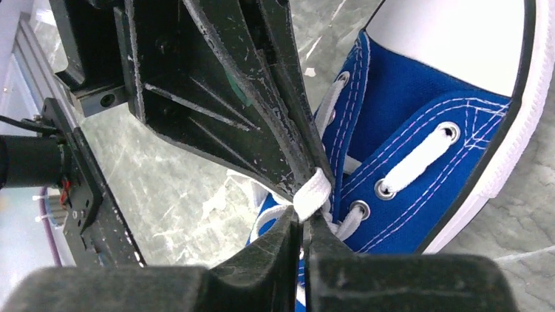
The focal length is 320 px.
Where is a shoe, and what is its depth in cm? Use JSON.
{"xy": [431, 108], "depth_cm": 12.2}
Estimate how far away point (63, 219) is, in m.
0.425
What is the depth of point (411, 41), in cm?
12.6
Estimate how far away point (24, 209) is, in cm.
52.8
